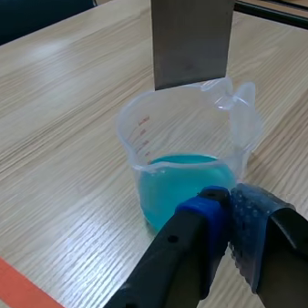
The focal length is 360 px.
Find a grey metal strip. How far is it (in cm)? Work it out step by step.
Position in the image: (190, 14)
Opposite edges: (152, 25), (231, 25)
Span in pixels = 231 - 152 = 79 px
Real span ~ 4.2 cm
Depth = focal length * real span / span in pixels = 360 * 4.2 / 79 = 19.1 cm
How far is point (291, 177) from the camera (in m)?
0.325
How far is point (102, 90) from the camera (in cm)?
42.0
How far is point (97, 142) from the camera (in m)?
0.353
